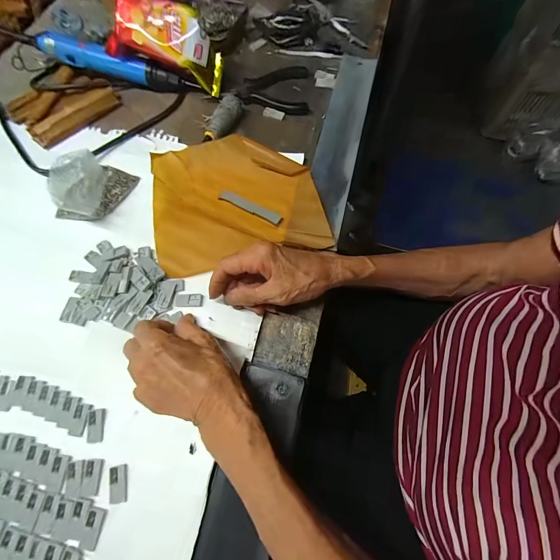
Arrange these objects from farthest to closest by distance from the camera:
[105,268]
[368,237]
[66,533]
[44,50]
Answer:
[368,237], [44,50], [105,268], [66,533]

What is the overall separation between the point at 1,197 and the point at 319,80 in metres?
0.461

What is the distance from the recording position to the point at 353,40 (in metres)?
0.482

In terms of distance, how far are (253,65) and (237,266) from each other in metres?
0.406

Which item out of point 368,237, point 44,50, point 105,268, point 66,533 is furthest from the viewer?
point 368,237

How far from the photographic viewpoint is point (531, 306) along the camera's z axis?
0.239 m

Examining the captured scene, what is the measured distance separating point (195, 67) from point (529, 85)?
4.368ft

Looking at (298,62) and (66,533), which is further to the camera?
(298,62)

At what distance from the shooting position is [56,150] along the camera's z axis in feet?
1.363

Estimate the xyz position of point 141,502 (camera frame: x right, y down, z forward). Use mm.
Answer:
(-117, 188, 249)

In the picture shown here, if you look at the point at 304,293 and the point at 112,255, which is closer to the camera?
the point at 304,293

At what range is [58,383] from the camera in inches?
11.43

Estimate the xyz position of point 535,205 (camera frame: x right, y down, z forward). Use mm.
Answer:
(1012, -296, 1169)

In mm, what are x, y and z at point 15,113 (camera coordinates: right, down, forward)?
(-399, -251, 445)

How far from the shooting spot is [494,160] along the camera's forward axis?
1.156m

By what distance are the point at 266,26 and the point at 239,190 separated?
1.051 ft

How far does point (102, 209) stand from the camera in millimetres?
360

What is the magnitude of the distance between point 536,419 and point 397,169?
942 mm

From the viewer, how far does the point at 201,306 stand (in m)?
0.308

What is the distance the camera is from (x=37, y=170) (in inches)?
15.46

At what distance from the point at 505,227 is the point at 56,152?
4.265 ft

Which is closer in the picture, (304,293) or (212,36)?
(304,293)

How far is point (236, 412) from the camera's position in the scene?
0.696ft
